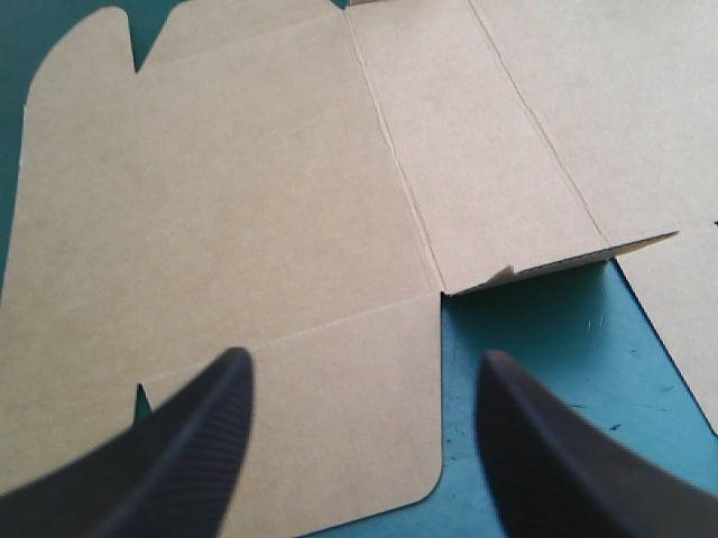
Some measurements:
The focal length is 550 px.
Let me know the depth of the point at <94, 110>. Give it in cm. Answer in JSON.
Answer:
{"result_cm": 45.7}
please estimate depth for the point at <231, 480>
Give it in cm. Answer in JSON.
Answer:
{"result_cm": 10.9}
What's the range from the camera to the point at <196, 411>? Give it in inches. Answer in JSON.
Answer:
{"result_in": 3.5}
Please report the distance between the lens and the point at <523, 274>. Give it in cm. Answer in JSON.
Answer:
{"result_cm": 29.9}
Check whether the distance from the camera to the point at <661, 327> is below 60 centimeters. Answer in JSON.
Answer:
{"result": true}
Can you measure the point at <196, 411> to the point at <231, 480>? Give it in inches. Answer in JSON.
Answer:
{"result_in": 1.1}
